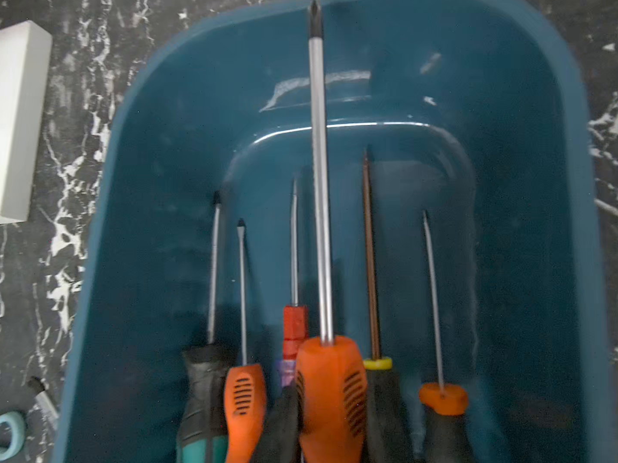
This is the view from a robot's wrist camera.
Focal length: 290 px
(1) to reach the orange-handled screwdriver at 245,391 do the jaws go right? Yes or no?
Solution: No
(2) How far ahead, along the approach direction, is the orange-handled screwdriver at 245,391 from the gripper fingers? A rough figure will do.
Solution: 1 in
